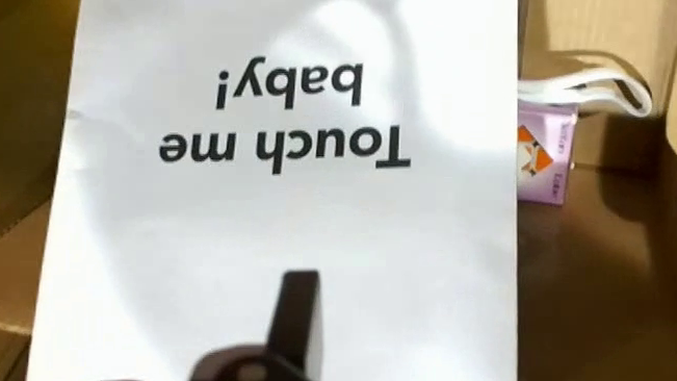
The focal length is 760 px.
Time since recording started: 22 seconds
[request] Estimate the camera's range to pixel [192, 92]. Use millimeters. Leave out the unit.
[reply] 405
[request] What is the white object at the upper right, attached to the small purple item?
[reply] It is a white strap or cord forming a loop.
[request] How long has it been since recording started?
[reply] It has been 22 seconds since recording started.
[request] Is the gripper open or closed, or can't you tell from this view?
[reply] Can't tell from this view
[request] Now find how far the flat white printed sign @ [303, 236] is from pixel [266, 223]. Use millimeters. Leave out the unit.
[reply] 20
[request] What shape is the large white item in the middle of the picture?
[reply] It is roughly rectangular.
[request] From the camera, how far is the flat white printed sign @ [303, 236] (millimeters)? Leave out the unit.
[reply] 366
